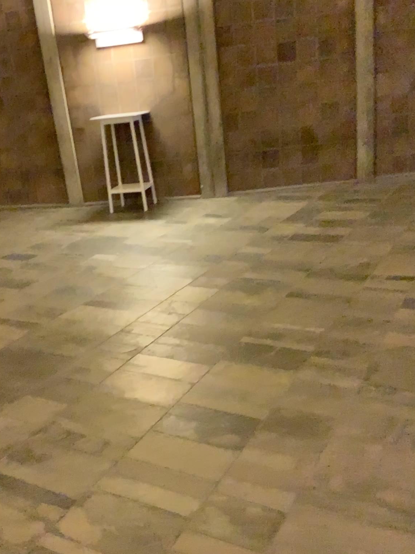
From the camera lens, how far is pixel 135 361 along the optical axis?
3.25 metres

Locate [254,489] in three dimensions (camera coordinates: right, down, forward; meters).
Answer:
(0.17, 0.79, 2.15)

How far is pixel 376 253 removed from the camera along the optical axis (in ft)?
15.4

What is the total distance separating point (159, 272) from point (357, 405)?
95.5 inches

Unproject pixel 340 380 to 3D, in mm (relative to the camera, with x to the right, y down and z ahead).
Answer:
(652, 507, 2835)

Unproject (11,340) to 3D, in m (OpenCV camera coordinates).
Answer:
(-1.28, 0.41, 3.70)

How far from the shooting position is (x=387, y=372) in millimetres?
2862

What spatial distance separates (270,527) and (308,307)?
1.96 m

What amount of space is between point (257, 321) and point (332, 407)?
1092 millimetres

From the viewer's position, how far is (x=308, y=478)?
7.12 ft

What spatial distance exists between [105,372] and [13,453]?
77cm

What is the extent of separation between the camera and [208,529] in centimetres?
197

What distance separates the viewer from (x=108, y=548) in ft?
6.32

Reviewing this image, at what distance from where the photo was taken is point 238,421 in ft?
8.51

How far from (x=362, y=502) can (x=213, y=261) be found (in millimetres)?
3020

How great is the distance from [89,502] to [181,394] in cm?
83

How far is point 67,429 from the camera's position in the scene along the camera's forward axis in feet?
8.67

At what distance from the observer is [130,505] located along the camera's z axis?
212 cm
